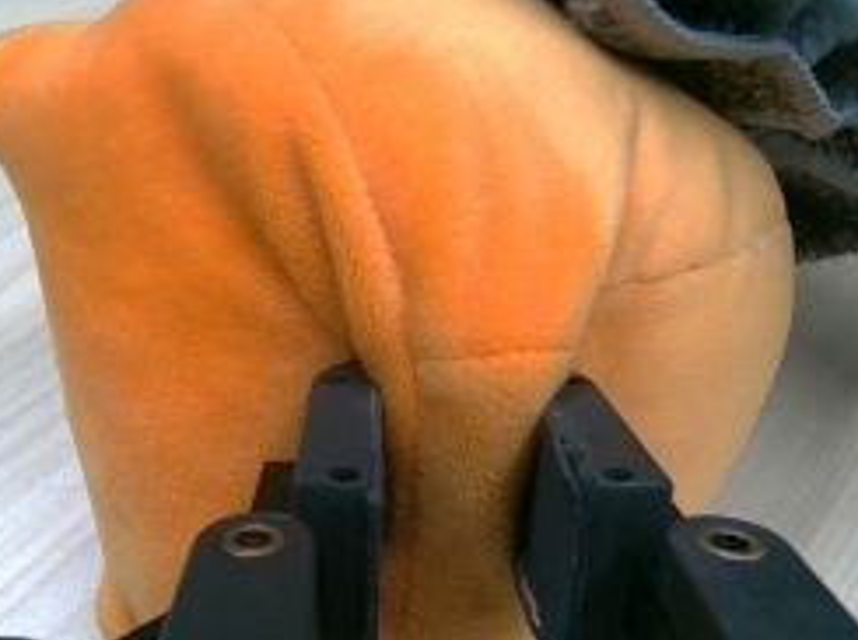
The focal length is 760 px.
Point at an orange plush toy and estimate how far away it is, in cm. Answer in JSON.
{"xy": [337, 162], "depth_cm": 8.8}
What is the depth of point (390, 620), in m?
0.098
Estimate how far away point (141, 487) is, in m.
0.107
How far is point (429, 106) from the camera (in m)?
0.087
